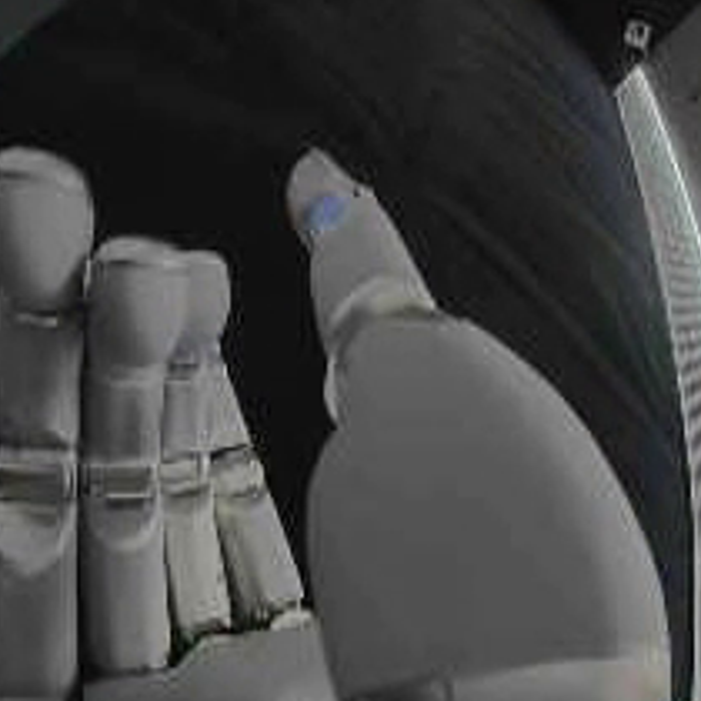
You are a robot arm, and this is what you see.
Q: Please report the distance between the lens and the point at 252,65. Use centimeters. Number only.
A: 89
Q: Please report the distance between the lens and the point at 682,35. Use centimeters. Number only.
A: 194
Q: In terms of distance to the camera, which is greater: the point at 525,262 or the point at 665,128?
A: point at 665,128
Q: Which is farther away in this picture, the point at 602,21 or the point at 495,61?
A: point at 602,21
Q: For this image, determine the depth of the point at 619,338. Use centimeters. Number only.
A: 143
